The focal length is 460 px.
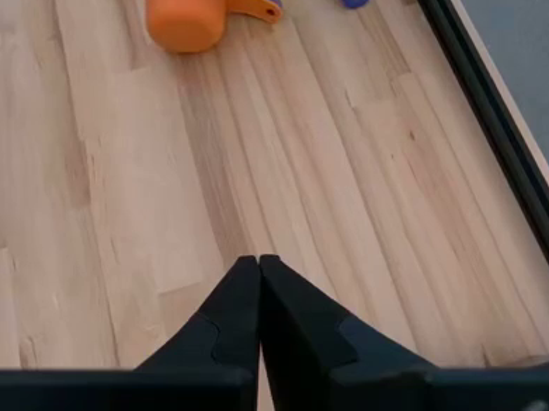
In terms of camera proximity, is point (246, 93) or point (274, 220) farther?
point (246, 93)

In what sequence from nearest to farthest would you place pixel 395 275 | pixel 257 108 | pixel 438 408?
pixel 438 408 < pixel 395 275 < pixel 257 108

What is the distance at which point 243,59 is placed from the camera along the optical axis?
1.585ft

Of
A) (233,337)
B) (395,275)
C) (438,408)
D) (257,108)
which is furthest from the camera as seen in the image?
(257,108)

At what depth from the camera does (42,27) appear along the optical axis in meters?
0.49

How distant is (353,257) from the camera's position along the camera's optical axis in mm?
428

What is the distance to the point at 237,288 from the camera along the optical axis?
8.6cm

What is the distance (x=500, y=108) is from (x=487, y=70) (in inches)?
1.64

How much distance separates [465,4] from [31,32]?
1.38m

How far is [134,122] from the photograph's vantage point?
46.2 cm

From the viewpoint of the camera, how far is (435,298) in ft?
1.38

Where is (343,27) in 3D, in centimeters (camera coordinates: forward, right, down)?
(49.4, 7.2, -19.1)

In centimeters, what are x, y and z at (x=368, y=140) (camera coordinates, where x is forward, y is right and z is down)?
(45.9, 9.0, -6.3)

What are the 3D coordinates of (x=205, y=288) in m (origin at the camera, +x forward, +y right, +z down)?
(0.417, -0.064, 0.076)

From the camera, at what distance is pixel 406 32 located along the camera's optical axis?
1.616 feet

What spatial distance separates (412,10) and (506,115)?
0.15m

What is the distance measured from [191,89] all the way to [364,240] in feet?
0.76

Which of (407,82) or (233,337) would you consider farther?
(407,82)

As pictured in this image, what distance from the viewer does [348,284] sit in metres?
0.42

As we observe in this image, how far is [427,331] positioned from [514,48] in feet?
4.29

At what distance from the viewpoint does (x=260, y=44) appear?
0.49 m

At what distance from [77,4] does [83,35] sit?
45 millimetres

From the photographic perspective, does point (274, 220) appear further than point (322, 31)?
No
